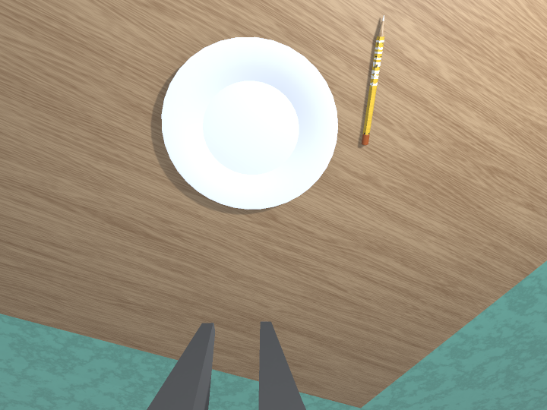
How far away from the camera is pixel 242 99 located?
13.23 inches

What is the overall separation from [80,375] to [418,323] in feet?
8.19

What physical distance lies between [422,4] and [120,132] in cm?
33.9

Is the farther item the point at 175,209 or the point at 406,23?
the point at 175,209

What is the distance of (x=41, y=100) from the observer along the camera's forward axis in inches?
13.13

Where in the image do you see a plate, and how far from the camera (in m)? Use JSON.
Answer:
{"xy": [249, 123], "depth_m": 0.350}

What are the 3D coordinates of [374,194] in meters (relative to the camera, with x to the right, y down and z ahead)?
(0.131, -0.013, 0.408)

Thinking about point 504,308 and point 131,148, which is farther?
point 504,308

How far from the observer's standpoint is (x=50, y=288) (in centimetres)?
47.4

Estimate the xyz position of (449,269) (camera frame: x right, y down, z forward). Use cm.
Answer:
(27.2, 10.0, 48.3)

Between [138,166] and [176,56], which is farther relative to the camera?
[138,166]

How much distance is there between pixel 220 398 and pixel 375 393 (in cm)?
214.5

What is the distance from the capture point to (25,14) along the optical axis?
0.29 metres

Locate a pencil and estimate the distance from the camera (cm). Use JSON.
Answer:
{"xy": [374, 83], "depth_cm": 32.8}

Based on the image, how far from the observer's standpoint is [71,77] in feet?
1.06

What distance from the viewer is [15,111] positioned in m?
0.34

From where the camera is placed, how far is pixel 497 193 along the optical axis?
414 millimetres

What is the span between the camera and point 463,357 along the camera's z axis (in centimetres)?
223.6

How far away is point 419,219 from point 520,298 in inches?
81.71
